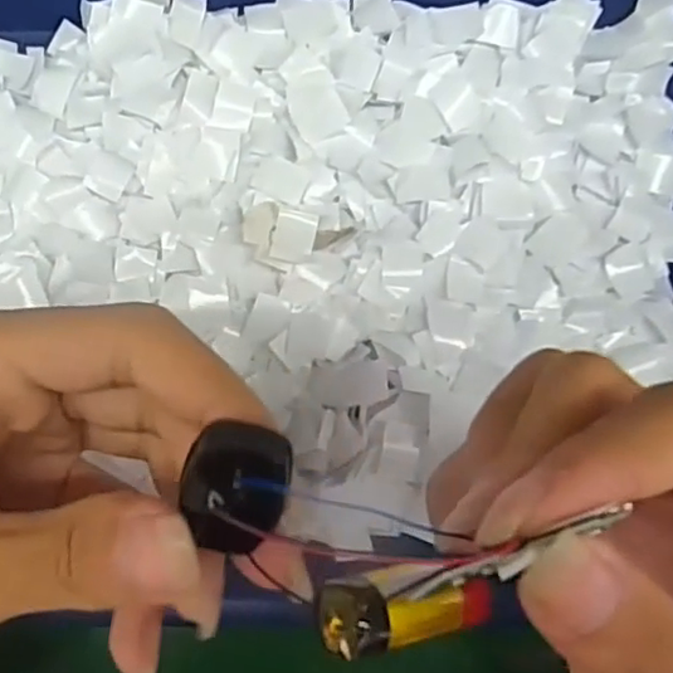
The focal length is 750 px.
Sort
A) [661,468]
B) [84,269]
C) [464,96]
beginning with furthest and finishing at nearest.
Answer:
[464,96]
[84,269]
[661,468]

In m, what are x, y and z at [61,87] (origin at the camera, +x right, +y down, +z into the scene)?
(-0.107, -0.097, 0.278)

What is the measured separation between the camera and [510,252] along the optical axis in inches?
11.32

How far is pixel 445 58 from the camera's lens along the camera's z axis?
0.30 metres

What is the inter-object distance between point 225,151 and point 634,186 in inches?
6.12

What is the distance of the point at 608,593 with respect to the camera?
0.427 feet

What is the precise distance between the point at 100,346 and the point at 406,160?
173 millimetres

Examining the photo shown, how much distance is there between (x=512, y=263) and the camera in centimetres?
28.7

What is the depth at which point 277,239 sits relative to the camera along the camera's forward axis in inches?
10.79

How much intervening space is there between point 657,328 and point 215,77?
19.3cm

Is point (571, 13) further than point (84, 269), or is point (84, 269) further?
point (571, 13)

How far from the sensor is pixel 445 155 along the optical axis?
0.29 m

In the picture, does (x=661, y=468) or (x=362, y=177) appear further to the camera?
(x=362, y=177)

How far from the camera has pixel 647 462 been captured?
0.452ft

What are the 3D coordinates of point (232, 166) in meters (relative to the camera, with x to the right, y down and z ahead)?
(-0.040, -0.065, 0.280)

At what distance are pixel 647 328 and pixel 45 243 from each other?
8.90 inches

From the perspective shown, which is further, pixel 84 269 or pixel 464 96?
pixel 464 96

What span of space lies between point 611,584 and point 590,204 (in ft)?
0.64

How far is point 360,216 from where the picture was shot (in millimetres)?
284

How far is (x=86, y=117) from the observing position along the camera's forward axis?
27.6 cm

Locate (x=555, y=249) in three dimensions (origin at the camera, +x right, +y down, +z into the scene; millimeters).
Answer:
(81, -33, 291)

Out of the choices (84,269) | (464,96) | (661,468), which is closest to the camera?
(661,468)

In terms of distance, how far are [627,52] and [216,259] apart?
180 mm
